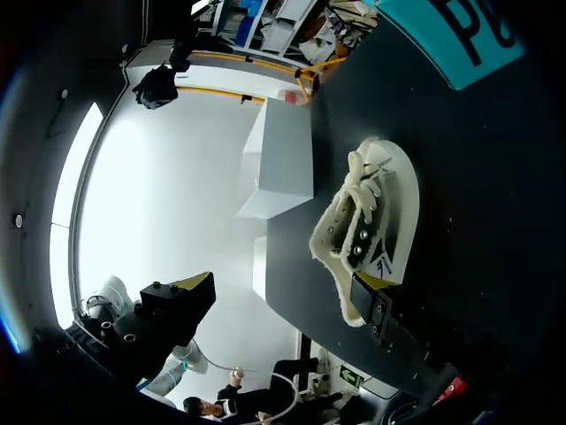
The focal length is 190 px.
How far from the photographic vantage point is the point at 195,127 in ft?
5.217

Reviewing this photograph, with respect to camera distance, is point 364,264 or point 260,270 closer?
point 364,264

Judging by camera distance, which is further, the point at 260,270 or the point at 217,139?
the point at 217,139

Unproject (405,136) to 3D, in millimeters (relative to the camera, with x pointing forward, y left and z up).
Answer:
(214, -179, 106)

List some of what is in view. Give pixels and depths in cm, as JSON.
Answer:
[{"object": "sneaker", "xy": [372, 222], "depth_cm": 19.0}, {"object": "white box", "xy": [286, 159], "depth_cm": 45.0}]

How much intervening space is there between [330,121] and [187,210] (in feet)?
4.724

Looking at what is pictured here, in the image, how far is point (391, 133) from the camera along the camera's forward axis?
24.0cm

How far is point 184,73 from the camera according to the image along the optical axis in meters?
1.480

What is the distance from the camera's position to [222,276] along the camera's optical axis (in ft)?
4.912

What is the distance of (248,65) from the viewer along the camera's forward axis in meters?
1.658

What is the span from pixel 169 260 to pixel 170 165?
86.0cm

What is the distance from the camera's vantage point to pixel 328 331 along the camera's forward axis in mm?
322

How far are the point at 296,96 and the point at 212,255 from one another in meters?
2.072

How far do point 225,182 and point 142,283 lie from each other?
4.014 ft

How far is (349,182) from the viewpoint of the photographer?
21.7 cm

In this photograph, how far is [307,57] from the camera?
1728mm

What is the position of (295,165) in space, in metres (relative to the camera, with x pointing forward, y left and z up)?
(0.457, -0.033, 0.111)

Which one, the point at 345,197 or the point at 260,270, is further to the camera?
the point at 260,270
